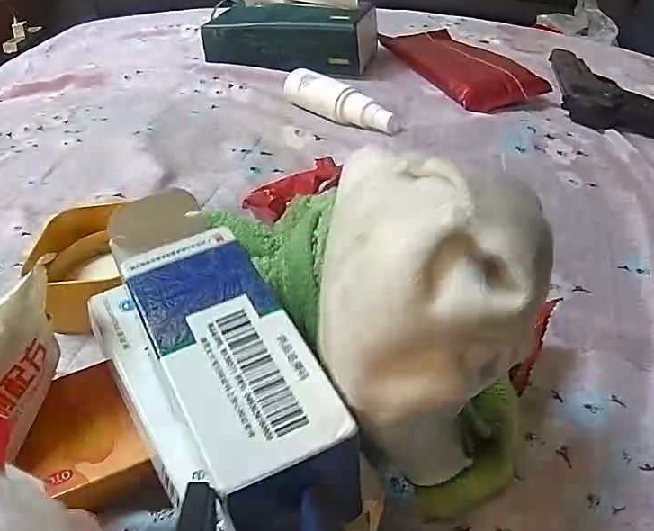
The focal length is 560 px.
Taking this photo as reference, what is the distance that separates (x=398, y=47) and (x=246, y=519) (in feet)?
1.549

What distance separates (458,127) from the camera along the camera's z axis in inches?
15.11

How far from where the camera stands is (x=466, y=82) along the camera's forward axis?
421mm

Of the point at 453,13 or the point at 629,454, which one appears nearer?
the point at 629,454

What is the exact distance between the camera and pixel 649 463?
0.578 feet

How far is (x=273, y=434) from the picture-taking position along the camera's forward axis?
11.5 centimetres

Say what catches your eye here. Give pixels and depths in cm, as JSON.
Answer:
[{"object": "tissue box", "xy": [289, 33], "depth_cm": 45.2}]

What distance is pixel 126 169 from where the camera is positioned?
13.89 inches

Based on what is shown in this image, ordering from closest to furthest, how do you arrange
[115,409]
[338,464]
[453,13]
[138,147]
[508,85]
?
[338,464]
[115,409]
[138,147]
[508,85]
[453,13]

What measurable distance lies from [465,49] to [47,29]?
1748 millimetres

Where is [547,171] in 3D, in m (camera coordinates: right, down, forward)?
(0.144, -0.065, 0.339)

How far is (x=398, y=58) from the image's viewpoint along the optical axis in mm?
501

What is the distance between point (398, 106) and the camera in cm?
40.9

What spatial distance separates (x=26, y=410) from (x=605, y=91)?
18.43 inches

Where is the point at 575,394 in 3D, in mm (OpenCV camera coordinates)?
(102, 48, 203)

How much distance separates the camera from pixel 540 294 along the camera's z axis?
0.370 ft

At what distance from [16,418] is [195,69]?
16.21 inches

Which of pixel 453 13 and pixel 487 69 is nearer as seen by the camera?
pixel 487 69
